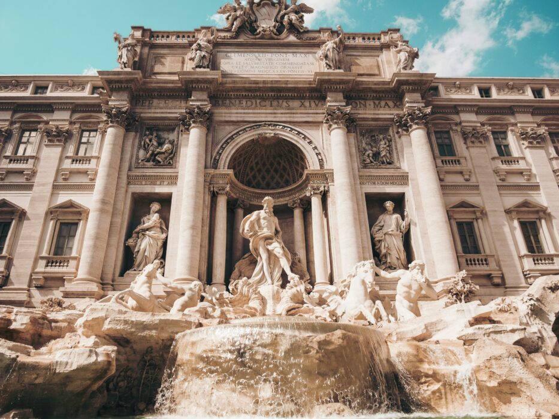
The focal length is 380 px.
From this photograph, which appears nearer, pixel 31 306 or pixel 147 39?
pixel 31 306

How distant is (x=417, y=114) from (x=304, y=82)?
5960 millimetres

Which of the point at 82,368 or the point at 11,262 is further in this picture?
the point at 11,262

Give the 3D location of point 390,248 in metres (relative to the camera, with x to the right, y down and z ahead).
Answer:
(4.97, 1.74, 17.30)

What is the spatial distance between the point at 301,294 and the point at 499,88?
17510mm

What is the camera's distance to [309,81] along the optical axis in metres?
19.7

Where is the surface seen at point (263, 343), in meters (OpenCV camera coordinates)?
(-0.33, 2.69, 7.64)

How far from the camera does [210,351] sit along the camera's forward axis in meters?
7.80

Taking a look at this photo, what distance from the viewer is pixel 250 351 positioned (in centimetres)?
761

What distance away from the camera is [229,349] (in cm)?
770

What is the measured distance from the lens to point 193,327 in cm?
922

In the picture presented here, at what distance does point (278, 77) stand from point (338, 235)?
9185 millimetres

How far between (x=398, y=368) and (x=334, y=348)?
74.9 inches

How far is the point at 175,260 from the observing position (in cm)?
1630

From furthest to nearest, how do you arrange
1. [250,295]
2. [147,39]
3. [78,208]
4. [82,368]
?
[147,39]
[78,208]
[250,295]
[82,368]

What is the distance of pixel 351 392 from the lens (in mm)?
7644

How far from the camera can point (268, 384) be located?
7.36 meters

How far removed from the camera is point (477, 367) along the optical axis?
762 centimetres

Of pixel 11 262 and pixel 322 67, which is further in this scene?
pixel 322 67

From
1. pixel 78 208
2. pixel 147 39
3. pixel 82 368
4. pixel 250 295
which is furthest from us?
pixel 147 39

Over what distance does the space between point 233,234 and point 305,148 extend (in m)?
5.68

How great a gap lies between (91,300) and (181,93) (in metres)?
11.3

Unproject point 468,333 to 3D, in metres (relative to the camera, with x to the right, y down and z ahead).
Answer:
(4.42, 2.90, 9.09)
